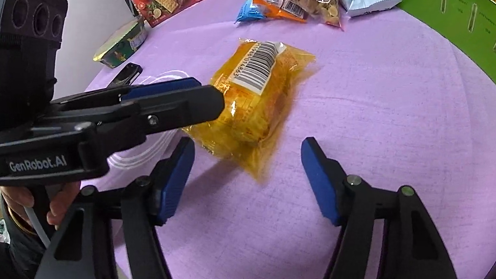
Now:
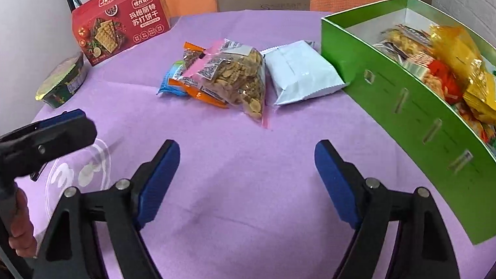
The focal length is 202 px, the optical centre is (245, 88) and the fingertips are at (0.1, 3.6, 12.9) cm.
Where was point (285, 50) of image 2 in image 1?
out of view
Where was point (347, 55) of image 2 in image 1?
out of view
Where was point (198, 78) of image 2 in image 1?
out of view
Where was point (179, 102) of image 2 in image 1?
[259, 25]
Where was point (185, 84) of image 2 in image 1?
[267, 3]
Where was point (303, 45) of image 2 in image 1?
out of view
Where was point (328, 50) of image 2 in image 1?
out of view
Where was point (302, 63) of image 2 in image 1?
out of view
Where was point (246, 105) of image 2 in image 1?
[324, 13]
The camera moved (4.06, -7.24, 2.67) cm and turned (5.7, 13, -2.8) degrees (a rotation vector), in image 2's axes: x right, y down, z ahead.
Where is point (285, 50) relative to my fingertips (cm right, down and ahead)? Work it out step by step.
Same point in image 1: out of view, so can't triangulate
Depth by eye ~ 21.8 cm
Right of the camera ~ 4.5 cm
Down from the camera ~ -4.3 cm
Offset = (right, down, depth) - fingertips = (4.5, -4.3, 21.8) - (0.1, 3.6, 12.9) = (4.4, -7.9, 8.9) cm
Would closing now pinch that exact spot? no
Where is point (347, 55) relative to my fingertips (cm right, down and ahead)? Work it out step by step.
Same point in image 1: out of view, so can't triangulate
Depth by eye ~ 16.8 cm
Right of the camera ~ 9.5 cm
Down from the camera ~ -3.1 cm
Offset = (right, down, depth) - fingertips = (9.5, -3.1, 16.8) - (0.1, 3.6, 12.9) = (9.4, -6.7, 3.9) cm
Would closing now pinch that exact spot? no
